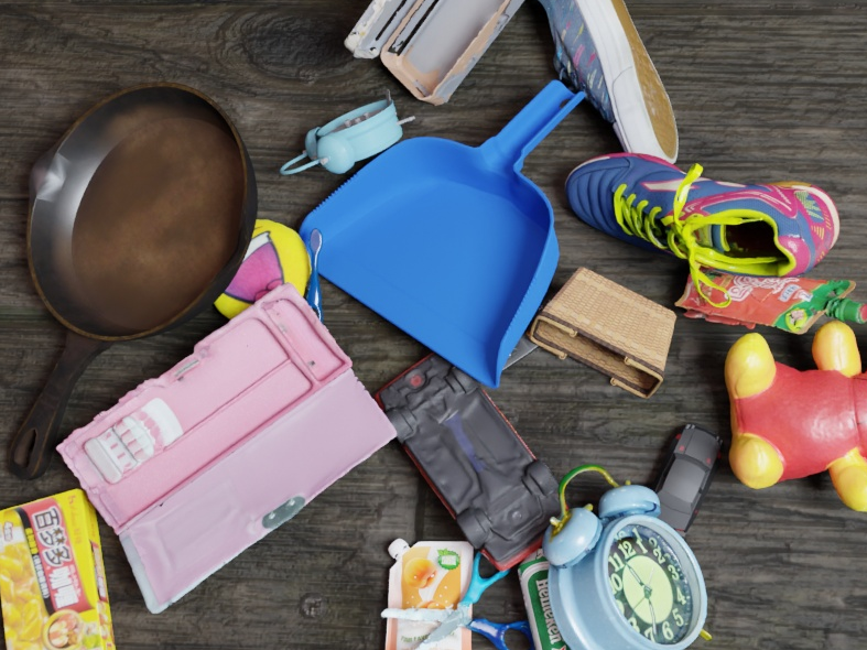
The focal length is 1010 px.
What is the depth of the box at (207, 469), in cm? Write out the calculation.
Endpoints: (108, 525), (346, 355)
Real size ≈ 23.7 cm
Size in the image = √((346 − 108)² + (525 − 355)²) = 292 px
Distance from the camera = focal length × real size ÷ size in the image = 1010 × 23.7 ÷ 292 = 82.0 cm
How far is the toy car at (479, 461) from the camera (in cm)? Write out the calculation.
Endpoints: (408, 367), (538, 545)
Real size ≈ 17.6 cm
Size in the image = √((538 − 408)² + (545 − 367)²) = 220 px
Distance from the camera = focal length × real size ÷ size in the image = 1010 × 17.6 ÷ 220 = 80.8 cm
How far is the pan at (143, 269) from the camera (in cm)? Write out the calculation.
Endpoints: (256, 201), (7, 452)
Real size ≈ 30.3 cm
Size in the image = √((256 − 7)² + (452 − 201)²) = 354 px
Distance from the camera = focal length × real size ÷ size in the image = 1010 × 30.3 ÷ 354 = 86.4 cm
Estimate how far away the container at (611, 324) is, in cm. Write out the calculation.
Endpoints: (537, 314), (664, 376)
Real size ≈ 11.6 cm
Size in the image = √((664 − 537)² + (376 − 314)²) = 141 px
Distance from the camera = focal length × real size ÷ size in the image = 1010 × 11.6 ÷ 141 = 83.1 cm
